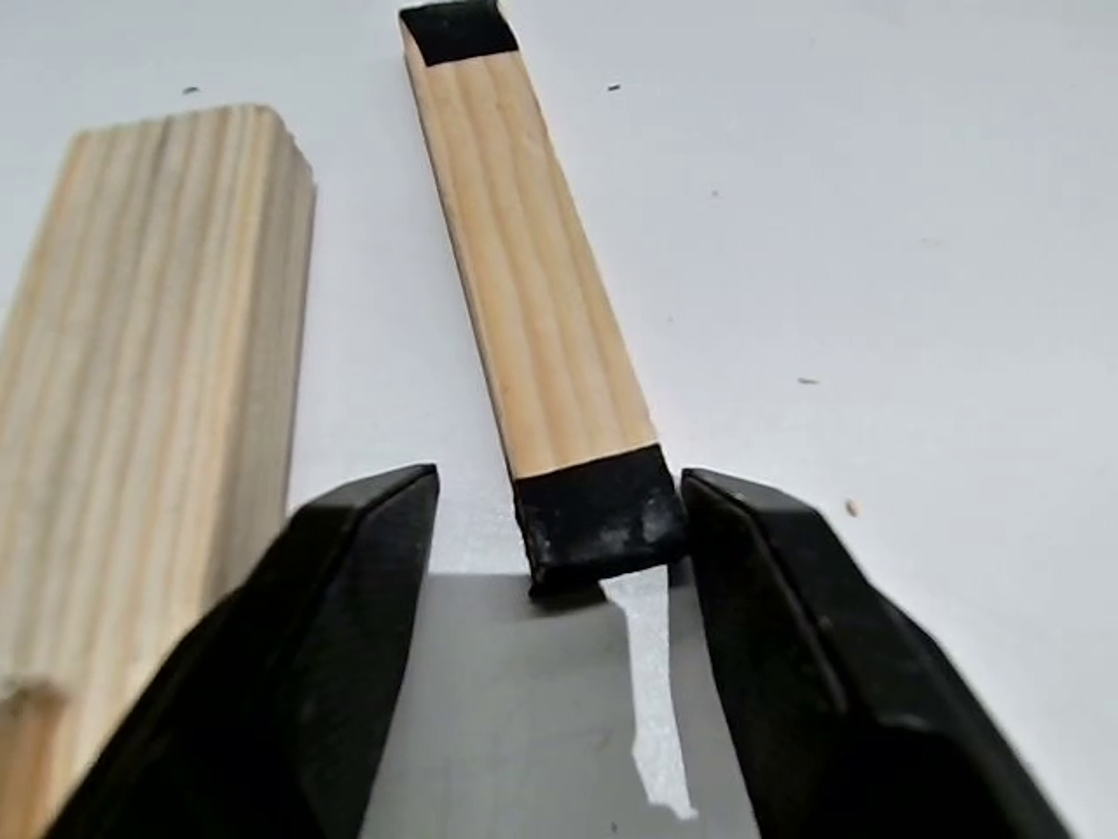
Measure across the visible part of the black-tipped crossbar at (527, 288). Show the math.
Physical size ~ 2.8 cm
Endpoints: (467, 303), (598, 271)
Size in the image = sqrt((598 - 467)**2 + (303 - 271)**2) = 135 px
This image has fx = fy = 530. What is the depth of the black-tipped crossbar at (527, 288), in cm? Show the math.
Depth = focal length * physical size / size in the image = 530 * 2.8 / 135 = 11.0 cm
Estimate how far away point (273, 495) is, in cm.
10.6
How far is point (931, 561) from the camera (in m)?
0.10
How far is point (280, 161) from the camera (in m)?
0.13
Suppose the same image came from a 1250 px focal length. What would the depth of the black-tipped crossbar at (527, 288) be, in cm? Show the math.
Depth = focal length * physical size / size in the image = 1250 * 2.8 / 135 = 25.9 cm
